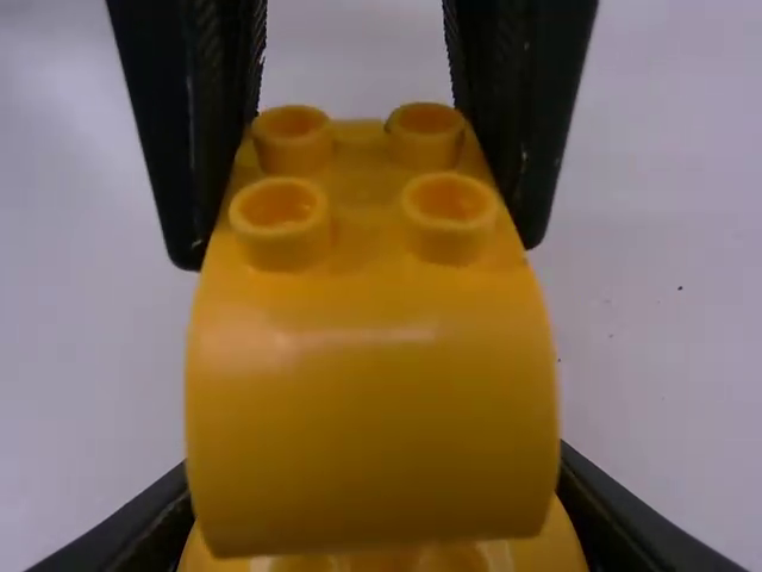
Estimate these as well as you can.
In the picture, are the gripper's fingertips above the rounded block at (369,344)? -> no
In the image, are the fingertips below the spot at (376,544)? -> no
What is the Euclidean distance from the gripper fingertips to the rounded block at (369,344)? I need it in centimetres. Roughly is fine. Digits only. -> 6
